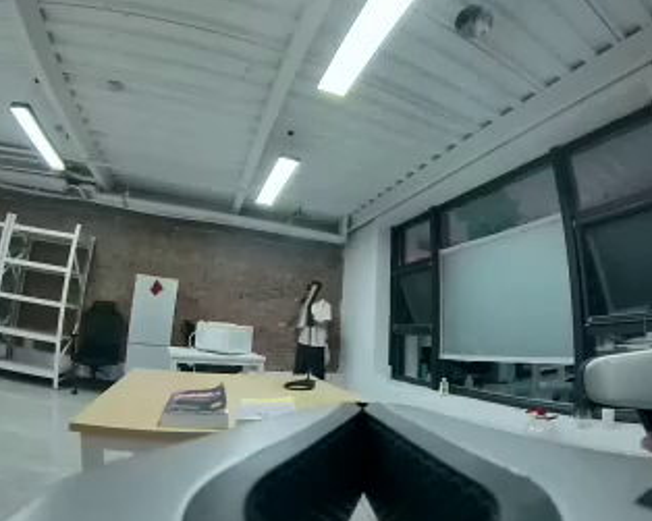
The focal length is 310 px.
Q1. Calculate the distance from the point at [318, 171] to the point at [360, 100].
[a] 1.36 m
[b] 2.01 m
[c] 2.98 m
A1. a

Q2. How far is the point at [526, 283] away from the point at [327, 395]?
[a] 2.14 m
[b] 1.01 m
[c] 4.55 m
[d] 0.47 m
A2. a

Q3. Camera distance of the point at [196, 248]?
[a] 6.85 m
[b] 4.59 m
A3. b

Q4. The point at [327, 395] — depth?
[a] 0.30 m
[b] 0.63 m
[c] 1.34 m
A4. c

